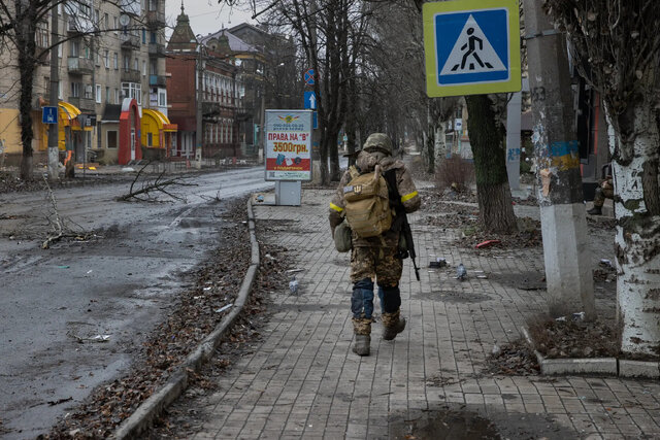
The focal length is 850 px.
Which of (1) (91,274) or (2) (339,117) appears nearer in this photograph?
(1) (91,274)

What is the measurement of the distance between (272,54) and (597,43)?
6425 cm

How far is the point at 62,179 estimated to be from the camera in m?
34.9

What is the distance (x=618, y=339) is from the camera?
20.3 ft

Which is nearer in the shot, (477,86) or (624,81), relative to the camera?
(624,81)

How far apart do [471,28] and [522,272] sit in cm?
433

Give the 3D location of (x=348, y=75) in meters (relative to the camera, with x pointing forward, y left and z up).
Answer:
(35.06, -0.74, 5.94)

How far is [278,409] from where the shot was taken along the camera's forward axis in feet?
17.7

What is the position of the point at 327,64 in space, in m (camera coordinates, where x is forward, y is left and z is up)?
(34.00, 0.10, 6.21)

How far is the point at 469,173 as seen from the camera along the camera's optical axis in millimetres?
29016

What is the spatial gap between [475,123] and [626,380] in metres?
9.47

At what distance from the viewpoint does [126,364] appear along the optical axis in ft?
22.5

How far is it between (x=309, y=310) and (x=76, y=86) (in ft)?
189

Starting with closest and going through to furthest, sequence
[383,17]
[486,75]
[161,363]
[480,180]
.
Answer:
[161,363] < [486,75] < [480,180] < [383,17]

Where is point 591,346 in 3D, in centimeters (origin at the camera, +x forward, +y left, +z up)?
(624, -191, -93)

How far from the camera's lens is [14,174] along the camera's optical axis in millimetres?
37844

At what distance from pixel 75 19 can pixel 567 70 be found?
2645 cm

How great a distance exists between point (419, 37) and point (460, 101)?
12998 mm

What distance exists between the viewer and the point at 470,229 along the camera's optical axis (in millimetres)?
15836

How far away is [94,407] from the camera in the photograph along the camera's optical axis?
18.3ft

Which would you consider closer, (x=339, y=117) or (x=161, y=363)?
(x=161, y=363)

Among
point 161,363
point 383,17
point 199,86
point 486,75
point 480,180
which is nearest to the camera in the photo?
point 161,363

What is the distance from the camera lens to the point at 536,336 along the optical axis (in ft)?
21.4
